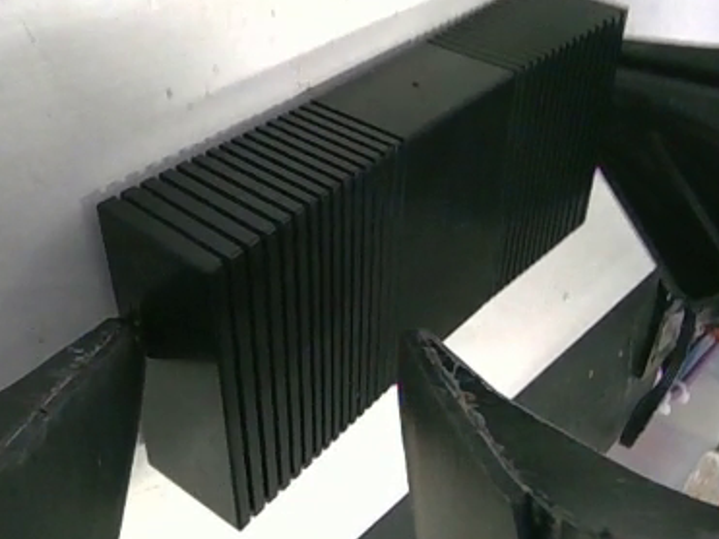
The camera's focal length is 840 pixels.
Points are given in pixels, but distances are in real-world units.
Between pixel (30, 181) and pixel (264, 437), what's the distance? Tell me briefly.
Answer:
About 6.4 cm, straight-line.
Where along the depth axis is pixel (264, 437), counting from the camera? Tell me briefly.
Answer:
Roughly 15.8 cm.
What depth does the camera see pixel (471, 152) at? Answer in a sentence.
Answer:
The camera is 17.8 cm from pixel (471, 152).
Where along the depth axis is pixel (95, 76), counting from the camera? Tell me briefly.
Answer:
Close to 13.0 cm.
